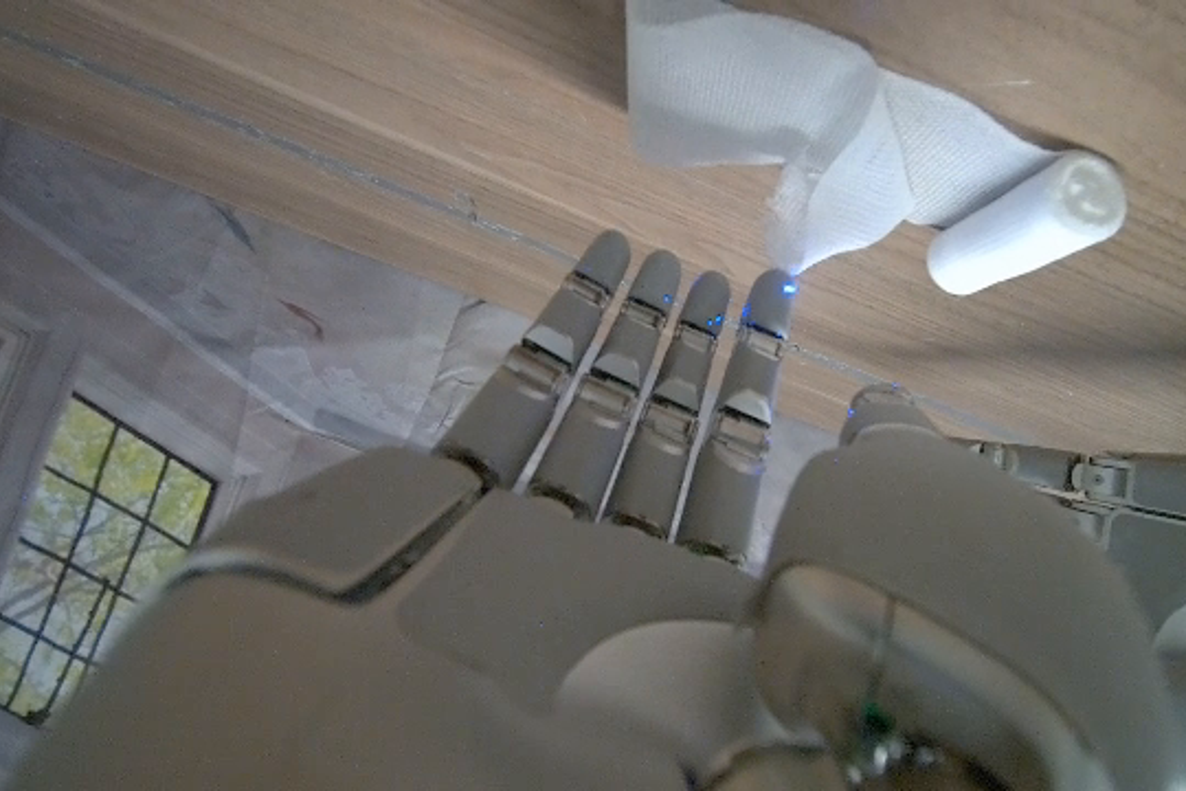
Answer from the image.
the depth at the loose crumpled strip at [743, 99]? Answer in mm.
The camera is 157 mm from the loose crumpled strip at [743, 99].
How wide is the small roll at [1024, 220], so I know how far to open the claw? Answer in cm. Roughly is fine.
I'd say 2 cm.
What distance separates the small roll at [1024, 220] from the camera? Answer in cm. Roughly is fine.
Around 15 cm.
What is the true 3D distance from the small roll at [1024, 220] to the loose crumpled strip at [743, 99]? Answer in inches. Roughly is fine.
Best guess: 4 in.
